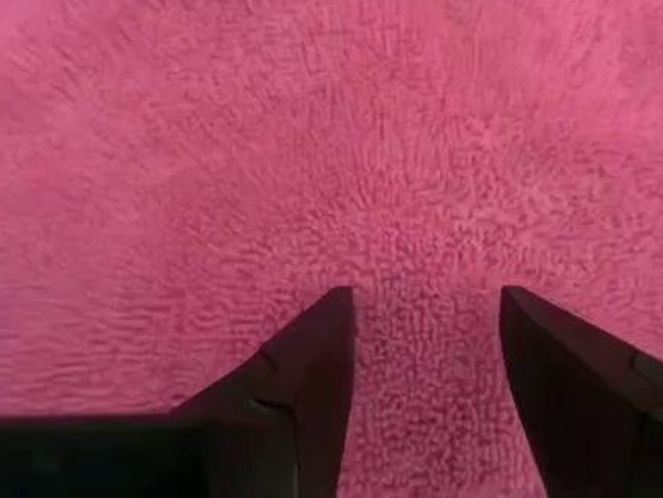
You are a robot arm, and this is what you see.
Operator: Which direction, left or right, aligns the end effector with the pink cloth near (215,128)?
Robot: left
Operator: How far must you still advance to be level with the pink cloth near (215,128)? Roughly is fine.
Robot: 4cm along the approach axis.
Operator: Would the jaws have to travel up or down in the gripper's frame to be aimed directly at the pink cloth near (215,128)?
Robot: You'd move up.
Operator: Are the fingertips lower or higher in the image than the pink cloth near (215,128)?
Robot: In the image, the fingertips appear lower than the pink cloth near (215,128).
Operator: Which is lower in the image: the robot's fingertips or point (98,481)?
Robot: Point (98,481) is lower in the image.
